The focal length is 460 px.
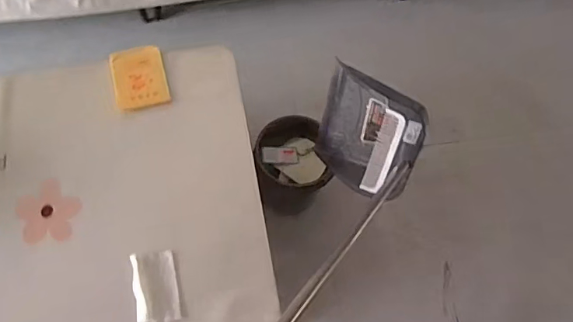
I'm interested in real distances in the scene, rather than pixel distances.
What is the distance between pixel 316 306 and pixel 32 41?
56.00 inches

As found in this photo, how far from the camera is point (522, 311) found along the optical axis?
139.0 centimetres

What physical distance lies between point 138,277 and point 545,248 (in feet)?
3.791

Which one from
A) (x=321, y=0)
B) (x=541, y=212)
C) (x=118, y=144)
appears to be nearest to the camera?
(x=118, y=144)

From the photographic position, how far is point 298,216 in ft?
4.467

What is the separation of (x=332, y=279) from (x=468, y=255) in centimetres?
41.7

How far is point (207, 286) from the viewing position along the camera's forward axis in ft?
3.123

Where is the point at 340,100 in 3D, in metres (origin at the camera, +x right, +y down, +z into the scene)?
(0.126, -0.146, 1.129)

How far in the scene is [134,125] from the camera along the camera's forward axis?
1127 mm

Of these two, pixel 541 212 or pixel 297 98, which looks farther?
pixel 297 98

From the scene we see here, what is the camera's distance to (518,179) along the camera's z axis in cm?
144.1

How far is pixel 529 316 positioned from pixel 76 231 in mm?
1262

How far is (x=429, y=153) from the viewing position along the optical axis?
4.900 ft

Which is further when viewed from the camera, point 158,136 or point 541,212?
point 541,212

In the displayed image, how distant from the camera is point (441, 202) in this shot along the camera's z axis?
1485mm

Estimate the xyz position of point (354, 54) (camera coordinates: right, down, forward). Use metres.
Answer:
(0.264, -0.423, 1.870)

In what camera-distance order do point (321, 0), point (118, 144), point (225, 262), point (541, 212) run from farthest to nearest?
point (321, 0), point (541, 212), point (118, 144), point (225, 262)

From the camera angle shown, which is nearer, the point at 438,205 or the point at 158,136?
the point at 158,136

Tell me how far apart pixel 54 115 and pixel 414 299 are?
3.819ft

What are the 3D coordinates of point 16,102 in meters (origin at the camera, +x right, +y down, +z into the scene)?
(-0.690, -0.149, 1.119)

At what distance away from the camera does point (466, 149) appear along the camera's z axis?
1473mm

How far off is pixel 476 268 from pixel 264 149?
0.734m

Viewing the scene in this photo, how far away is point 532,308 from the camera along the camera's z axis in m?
1.389
